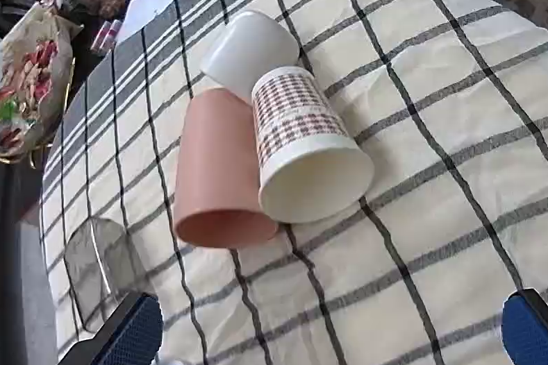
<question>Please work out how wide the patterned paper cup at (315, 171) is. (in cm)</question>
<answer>6 centimetres</answer>
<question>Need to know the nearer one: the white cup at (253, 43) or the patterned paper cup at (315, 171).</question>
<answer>the patterned paper cup</answer>
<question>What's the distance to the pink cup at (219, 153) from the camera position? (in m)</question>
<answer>0.28 metres</answer>
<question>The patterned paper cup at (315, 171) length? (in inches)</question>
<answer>4 inches</answer>
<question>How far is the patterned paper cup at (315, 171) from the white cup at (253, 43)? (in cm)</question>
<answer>12 centimetres</answer>
